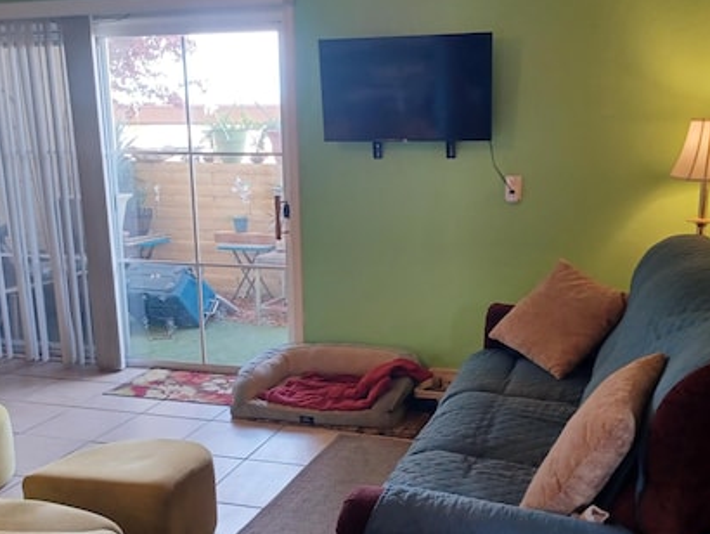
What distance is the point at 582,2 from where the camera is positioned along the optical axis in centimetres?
351

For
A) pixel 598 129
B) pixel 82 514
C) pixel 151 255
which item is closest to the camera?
pixel 82 514

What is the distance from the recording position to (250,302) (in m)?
4.42

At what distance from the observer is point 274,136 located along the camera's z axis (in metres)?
4.15

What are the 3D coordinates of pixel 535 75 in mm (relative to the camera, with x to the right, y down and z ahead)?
(892, -939, 3633)

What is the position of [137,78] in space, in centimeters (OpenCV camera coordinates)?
(-124, -107, 431)

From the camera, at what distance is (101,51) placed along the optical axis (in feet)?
14.2

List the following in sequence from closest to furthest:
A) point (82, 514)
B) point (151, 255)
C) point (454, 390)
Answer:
point (82, 514), point (454, 390), point (151, 255)

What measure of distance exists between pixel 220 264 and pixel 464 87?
5.75 feet

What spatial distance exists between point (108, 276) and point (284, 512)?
226 cm

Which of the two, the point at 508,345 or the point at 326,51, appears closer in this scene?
the point at 508,345

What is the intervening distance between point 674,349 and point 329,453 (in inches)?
76.1

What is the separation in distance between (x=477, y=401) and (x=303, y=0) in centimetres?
236

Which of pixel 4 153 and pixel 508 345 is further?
pixel 4 153

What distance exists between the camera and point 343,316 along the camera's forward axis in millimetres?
4172

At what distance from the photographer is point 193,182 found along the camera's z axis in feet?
14.1

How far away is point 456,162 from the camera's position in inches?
150

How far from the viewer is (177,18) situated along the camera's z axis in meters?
4.11

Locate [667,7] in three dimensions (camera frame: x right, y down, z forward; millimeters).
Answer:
(1447, -1195, 3406)

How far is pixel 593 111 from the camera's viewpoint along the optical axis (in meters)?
3.58

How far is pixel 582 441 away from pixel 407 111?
248cm

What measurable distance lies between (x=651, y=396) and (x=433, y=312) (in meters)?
2.41

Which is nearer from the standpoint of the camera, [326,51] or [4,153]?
[326,51]
